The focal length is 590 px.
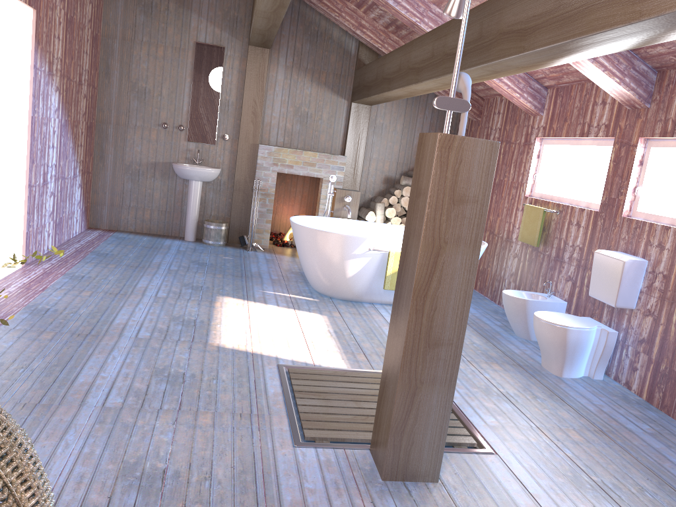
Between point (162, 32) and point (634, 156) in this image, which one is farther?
point (162, 32)

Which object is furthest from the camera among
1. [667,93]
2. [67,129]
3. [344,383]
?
[67,129]

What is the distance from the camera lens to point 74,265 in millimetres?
5365

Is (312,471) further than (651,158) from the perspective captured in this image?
No

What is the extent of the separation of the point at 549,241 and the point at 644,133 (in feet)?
4.49

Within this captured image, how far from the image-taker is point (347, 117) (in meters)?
7.60

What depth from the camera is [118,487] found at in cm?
221

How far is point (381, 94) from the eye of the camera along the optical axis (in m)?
6.05

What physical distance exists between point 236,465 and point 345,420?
0.71 metres

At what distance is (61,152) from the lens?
5.85m

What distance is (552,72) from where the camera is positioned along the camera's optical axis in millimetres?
5209

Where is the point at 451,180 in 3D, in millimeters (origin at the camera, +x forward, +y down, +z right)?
(2300, -287, 447)

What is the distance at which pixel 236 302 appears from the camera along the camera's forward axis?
16.1 ft

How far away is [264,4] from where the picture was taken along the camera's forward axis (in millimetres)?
4870

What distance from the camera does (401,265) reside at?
2.57 meters

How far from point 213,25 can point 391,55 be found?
259cm

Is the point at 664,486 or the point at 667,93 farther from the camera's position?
the point at 667,93

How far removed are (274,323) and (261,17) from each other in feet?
9.44

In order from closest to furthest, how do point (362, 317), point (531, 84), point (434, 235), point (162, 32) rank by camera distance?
point (434, 235)
point (362, 317)
point (531, 84)
point (162, 32)

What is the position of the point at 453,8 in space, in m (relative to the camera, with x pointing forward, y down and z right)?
(2.58, -1.08, 0.51)

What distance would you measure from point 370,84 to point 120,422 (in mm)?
4848

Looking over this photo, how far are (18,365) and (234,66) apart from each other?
505 cm

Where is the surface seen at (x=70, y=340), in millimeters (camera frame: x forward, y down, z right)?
(3576, 534, -1631)
